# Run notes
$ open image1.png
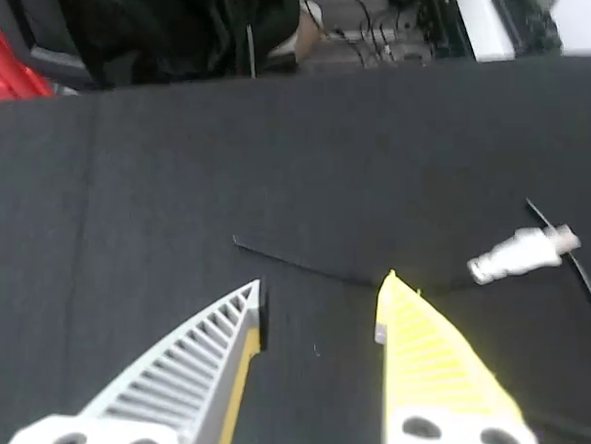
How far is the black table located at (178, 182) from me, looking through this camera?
About 24.9 centimeters.
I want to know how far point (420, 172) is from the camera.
About 25.4 centimeters.
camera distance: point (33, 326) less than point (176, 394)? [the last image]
No.
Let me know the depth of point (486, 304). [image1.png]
About 22.8 centimeters.
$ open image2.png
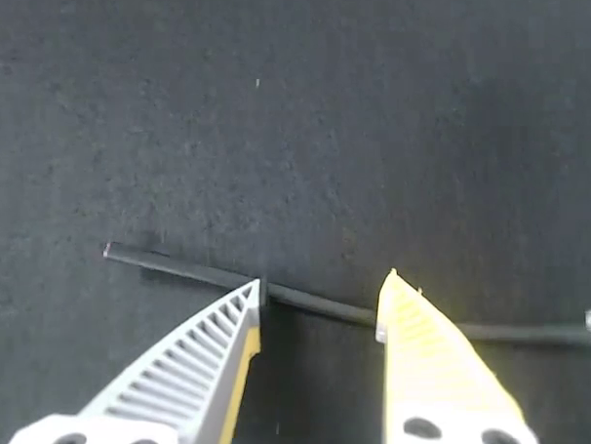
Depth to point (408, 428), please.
About 7.6 centimeters.
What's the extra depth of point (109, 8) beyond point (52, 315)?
About 2.3 centimeters.
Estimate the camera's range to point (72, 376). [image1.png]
About 21.1 centimeters.
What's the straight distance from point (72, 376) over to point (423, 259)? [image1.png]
About 18.3 centimeters.
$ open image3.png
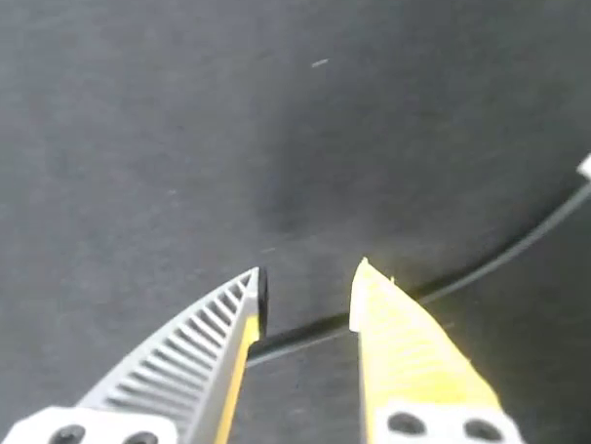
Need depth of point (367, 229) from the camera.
About 13.1 centimeters.
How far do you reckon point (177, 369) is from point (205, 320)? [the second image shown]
About 1.5 centimeters.
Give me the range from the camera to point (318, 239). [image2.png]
About 14.8 centimeters.
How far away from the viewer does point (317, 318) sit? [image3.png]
About 14.0 centimeters.
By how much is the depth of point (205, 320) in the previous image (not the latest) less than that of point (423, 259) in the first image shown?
13.2 centimeters.
